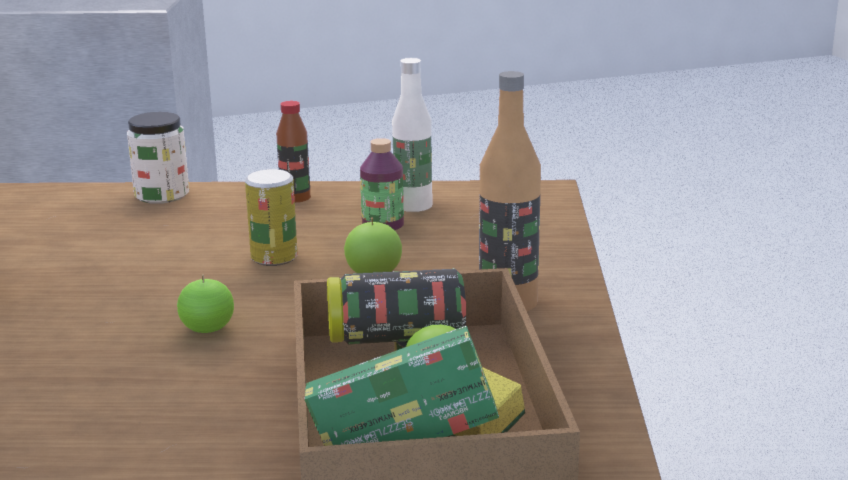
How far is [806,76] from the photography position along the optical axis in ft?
17.00

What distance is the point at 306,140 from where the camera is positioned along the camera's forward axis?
1867 mm

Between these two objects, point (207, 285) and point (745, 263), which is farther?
point (745, 263)

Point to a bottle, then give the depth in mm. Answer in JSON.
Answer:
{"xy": [511, 195], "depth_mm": 1448}

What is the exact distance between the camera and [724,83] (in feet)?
16.71

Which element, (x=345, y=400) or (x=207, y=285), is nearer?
(x=345, y=400)

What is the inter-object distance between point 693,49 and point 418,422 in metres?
4.46

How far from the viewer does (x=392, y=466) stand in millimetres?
1099

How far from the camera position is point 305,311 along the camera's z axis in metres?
1.44

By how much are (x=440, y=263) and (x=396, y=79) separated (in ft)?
10.93

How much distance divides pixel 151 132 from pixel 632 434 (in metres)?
0.95

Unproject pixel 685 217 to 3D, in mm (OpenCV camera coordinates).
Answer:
(805, -69, 3665)

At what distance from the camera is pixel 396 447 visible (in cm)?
109.2

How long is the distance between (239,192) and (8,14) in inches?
40.63

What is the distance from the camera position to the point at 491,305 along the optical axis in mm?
1465

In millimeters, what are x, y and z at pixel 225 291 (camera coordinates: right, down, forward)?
(-243, 63, 1458)

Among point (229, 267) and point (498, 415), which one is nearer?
point (498, 415)

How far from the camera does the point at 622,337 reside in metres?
2.93
